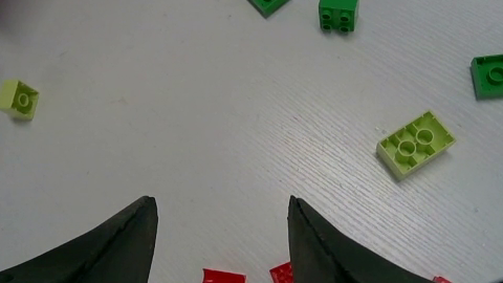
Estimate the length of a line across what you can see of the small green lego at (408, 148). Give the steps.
Physical size ~ 5.1 cm
Endpoints: (386, 163), (444, 126)
Size in the image = sqrt((444 - 386)**2 + (163 - 126)**2) = 69 px
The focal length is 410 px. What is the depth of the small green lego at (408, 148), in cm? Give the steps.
Depth = focal length * physical size / size in the image = 410 * 5.1 / 69 = 30.3 cm
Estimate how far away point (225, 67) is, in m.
0.392
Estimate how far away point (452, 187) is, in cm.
31.5
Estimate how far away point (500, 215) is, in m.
0.302
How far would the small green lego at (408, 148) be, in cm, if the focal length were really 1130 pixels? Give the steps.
Depth = focal length * physical size / size in the image = 1130 * 5.1 / 69 = 83.5 cm
